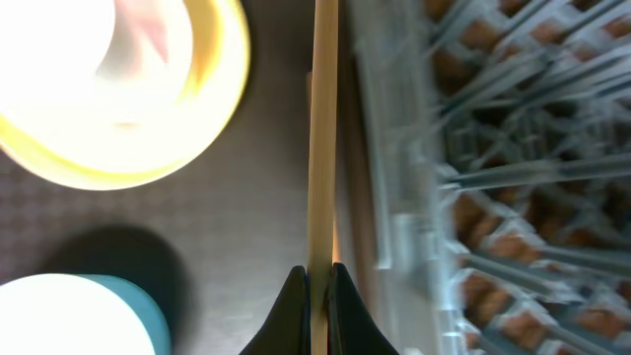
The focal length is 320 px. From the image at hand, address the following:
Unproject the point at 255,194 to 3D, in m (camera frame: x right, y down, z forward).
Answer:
(-0.041, 0.014, 0.232)

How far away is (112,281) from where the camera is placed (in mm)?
203

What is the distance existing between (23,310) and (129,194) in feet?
0.28

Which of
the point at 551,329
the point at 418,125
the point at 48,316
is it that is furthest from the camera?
the point at 551,329

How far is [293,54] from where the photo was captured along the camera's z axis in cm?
24.1

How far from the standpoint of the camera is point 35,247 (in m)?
0.23

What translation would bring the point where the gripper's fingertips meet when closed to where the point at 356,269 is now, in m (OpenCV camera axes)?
(0.031, 0.032, 0.133)

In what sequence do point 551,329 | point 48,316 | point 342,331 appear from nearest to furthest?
1. point 342,331
2. point 48,316
3. point 551,329

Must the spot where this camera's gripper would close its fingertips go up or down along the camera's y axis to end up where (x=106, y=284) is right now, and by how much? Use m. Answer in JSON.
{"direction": "down", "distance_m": 0.030}

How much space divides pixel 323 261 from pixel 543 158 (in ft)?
0.69

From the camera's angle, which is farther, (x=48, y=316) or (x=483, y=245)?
(x=483, y=245)

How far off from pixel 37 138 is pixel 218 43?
144 millimetres

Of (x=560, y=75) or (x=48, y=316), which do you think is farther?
(x=560, y=75)

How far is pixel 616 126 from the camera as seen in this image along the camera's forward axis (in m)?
0.22

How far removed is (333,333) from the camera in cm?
6.6

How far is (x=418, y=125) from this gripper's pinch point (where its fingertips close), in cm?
9.5

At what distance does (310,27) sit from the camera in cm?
24.3

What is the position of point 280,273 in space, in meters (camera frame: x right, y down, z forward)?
(-0.023, 0.069, 0.227)

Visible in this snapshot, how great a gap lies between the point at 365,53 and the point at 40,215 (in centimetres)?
25.5

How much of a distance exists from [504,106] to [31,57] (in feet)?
0.92

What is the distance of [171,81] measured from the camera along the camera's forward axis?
7.97 inches

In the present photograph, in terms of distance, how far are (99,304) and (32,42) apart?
14.1 centimetres

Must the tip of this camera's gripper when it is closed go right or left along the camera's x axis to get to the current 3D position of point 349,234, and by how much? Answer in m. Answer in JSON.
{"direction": "right", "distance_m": 0.027}

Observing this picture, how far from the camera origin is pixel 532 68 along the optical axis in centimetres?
22.9

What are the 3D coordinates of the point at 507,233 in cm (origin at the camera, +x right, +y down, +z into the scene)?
(13.6, 4.0, 22.1)

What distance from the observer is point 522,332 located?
0.22m
